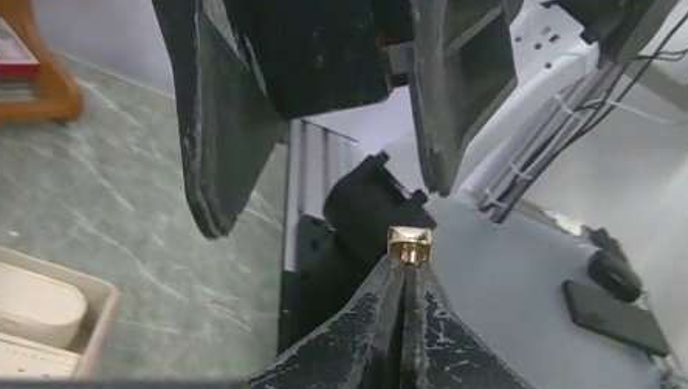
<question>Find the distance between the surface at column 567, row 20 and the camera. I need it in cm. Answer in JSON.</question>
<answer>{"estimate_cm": 51.0}</answer>
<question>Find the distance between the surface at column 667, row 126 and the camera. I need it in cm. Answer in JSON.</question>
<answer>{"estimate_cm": 109.0}</answer>
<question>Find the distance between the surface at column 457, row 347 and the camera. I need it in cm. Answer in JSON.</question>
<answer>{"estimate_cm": 9.1}</answer>
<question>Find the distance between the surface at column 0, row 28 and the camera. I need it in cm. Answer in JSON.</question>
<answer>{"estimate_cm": 65.7}</answer>
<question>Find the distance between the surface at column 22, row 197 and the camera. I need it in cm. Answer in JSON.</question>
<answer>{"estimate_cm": 56.3}</answer>
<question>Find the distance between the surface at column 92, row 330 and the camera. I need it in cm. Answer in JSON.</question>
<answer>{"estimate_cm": 40.9}</answer>
